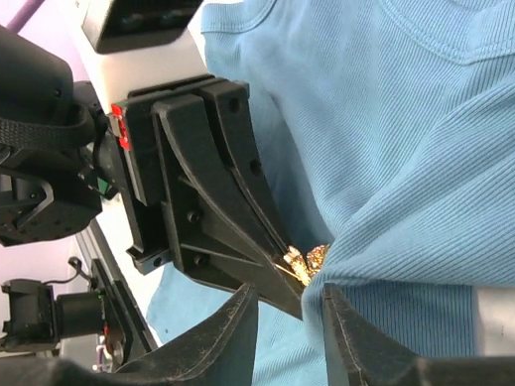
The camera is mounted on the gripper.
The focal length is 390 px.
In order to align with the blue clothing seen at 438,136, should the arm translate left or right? Right
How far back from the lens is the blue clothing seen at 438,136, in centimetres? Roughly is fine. 15 cm
